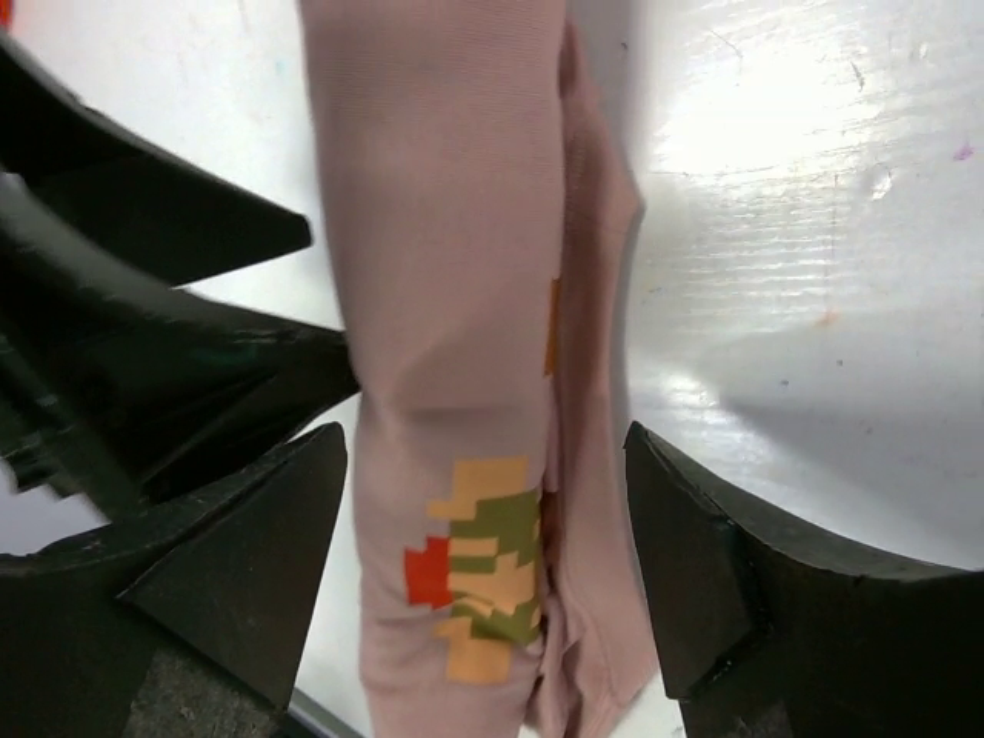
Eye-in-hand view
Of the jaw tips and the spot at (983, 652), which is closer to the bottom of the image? The spot at (983, 652)
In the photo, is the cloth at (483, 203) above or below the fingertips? Above
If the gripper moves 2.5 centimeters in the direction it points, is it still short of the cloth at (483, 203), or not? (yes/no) Yes
